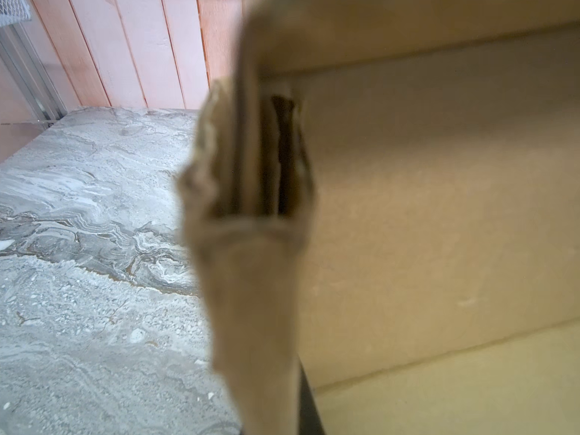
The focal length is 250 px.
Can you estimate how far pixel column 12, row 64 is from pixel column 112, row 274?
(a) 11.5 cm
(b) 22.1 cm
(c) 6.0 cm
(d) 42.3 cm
(d) 42.3 cm

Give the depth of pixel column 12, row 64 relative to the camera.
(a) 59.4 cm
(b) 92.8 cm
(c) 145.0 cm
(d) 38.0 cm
(d) 38.0 cm

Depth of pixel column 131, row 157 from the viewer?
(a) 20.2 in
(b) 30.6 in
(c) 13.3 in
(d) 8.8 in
(c) 13.3 in

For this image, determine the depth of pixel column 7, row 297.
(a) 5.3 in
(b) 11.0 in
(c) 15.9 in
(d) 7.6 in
(d) 7.6 in

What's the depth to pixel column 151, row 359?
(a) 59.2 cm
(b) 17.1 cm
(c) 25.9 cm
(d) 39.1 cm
(b) 17.1 cm

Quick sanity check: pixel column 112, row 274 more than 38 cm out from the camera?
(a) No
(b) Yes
(a) No

